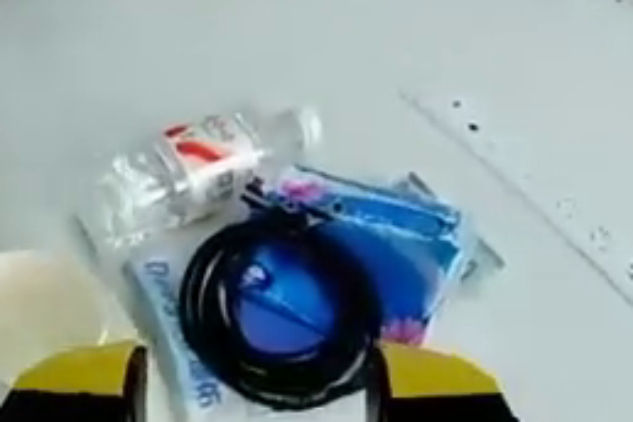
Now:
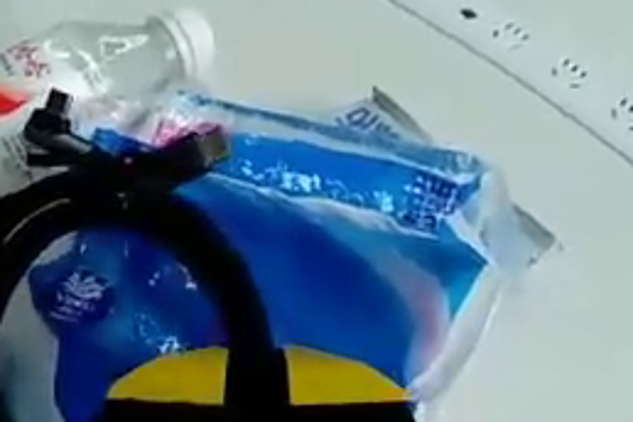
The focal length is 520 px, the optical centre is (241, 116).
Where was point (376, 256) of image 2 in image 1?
[412, 257]
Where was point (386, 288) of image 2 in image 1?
[416, 273]
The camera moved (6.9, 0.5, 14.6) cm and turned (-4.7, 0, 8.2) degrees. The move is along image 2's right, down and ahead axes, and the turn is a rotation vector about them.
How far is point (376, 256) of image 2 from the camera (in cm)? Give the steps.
Same point in image 1: (412, 257)
Lens distortion: too large to triangulate
Depth ≈ 13.3 cm
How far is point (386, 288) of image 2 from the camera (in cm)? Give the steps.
Same point in image 1: (416, 273)
Lens distortion: too large to triangulate
Depth ≈ 12.9 cm
